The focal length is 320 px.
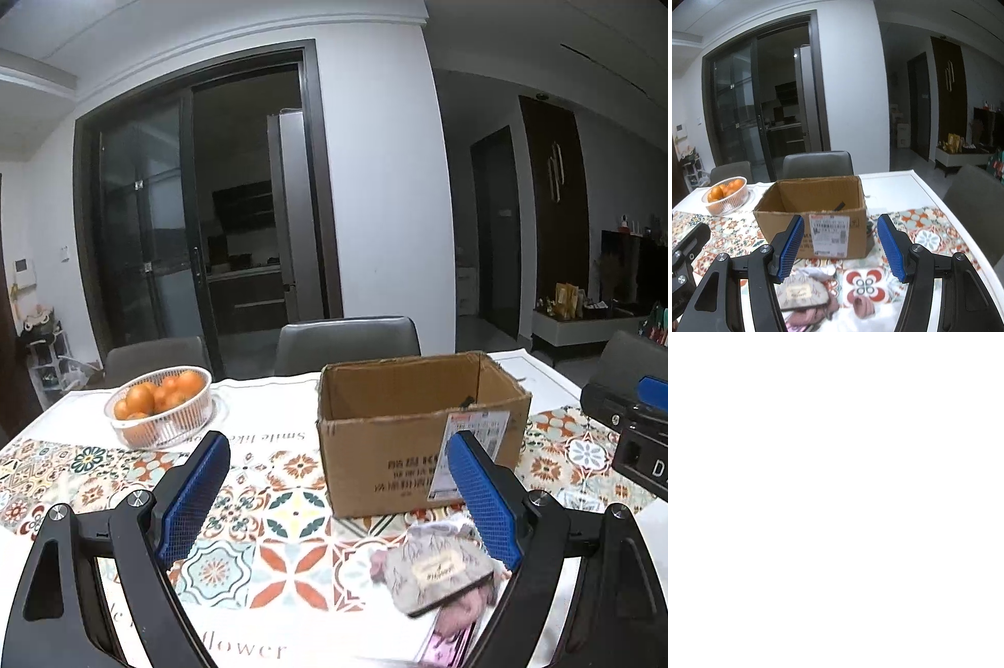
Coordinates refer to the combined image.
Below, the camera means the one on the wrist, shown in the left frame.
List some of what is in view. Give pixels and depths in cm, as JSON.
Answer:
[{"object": "patterned cloth", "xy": [291, 514], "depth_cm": 36.3}]

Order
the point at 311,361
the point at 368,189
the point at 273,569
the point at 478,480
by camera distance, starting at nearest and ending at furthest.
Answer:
the point at 478,480 < the point at 273,569 < the point at 311,361 < the point at 368,189

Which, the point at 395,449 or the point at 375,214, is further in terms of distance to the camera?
the point at 375,214

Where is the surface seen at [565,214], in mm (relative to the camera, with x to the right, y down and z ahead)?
(2005, -1077, 2076)

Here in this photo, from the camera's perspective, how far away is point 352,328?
2.697 ft

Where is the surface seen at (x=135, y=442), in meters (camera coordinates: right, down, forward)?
(-0.379, 0.201, 0.492)

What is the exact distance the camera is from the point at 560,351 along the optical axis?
212.9 cm

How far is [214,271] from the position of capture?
369.5 centimetres

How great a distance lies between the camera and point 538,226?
2141 millimetres

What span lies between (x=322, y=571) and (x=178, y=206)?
5.911 feet

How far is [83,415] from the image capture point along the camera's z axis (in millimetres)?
645

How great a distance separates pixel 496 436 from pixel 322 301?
1421 mm

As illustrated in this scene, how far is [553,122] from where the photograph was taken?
182.3 centimetres

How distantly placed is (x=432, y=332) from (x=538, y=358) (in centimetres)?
136.3

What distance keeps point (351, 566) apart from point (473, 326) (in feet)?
11.152

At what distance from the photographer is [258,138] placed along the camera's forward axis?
10.132 feet

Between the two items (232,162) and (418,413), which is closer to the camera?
(418,413)

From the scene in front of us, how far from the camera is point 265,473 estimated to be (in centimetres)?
44.5
